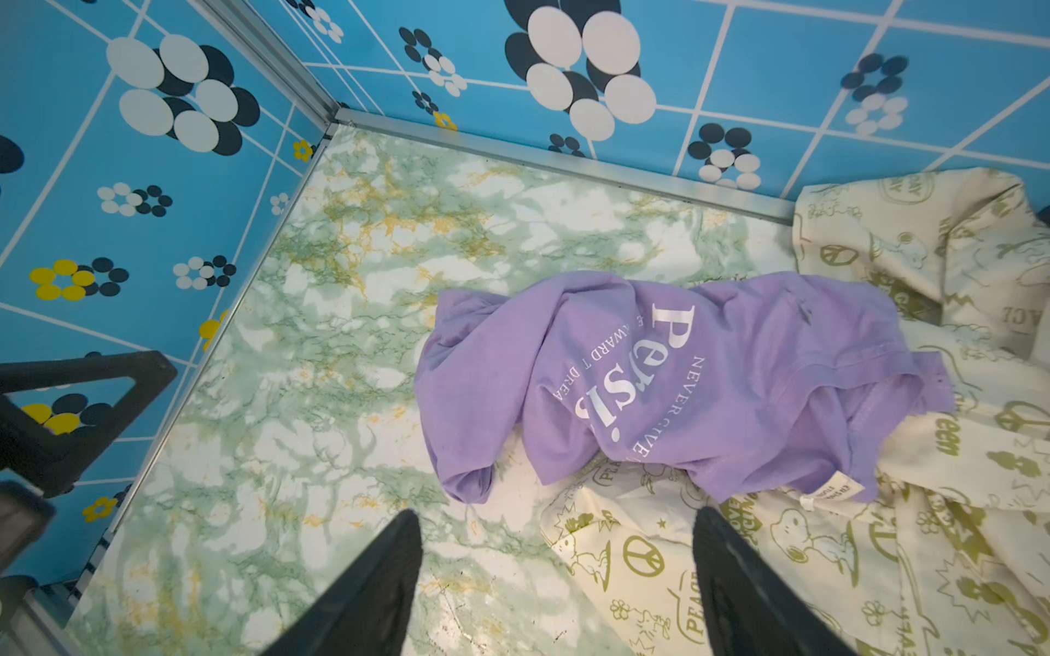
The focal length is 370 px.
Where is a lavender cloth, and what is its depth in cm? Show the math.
Position in the image: (756, 384)
Edge pixels: (415, 387), (951, 386)
Size in pixels = sqrt((951 - 415)**2 + (387 - 386)**2) = 536 px
Real size ~ 41.0 cm
Depth = focal length * real size / size in pixels = 370 * 41.0 / 536 = 28.3 cm
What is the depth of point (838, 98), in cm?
29.4
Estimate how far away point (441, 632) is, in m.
0.338
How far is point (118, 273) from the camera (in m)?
0.459
